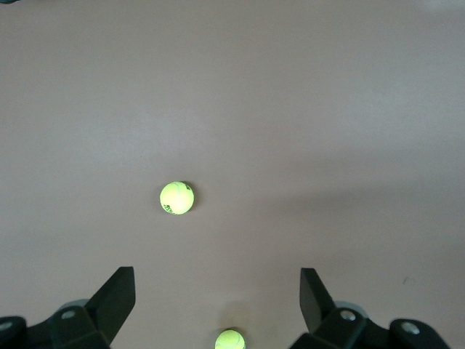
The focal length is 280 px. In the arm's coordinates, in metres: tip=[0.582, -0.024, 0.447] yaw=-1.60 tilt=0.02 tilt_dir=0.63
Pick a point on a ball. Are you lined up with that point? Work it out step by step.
Ball: at (176, 195)
Going straight down, the gripper lands at: (233, 191)
Offset right in the picture ≈ -0.114 m
Offset up in the picture ≈ -0.002 m
Picture right, in the arm's axes = (cos(yaw), sin(yaw)) = (cos(-1.60), sin(-1.60)) = (-0.029, -1.000)
Picture up, in the arm's axes = (-sin(yaw), cos(yaw)) = (1.000, -0.029)
Move = offset right × picture right + offset up × picture up = -0.114 × (-0.029, -1.000) + (-0.002) × (1.000, -0.029) = (0.001, 0.114) m
Goal = tip + move = (0.582, -0.024) + (0.001, 0.114) = (0.583, 0.090) m
Distance to move = √(0.001² + 0.114²) = 0.114 m
Lined up (within 0.02 m)? 0.114 ≥ 0.02, so no
